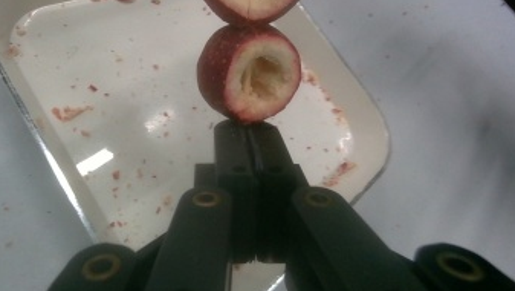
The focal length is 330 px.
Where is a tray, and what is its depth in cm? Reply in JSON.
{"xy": [95, 54], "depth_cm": 14.0}
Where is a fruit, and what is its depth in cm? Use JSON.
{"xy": [252, 43], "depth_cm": 7.7}
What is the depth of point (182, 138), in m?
0.140
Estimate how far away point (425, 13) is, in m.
0.282
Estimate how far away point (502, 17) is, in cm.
34.6
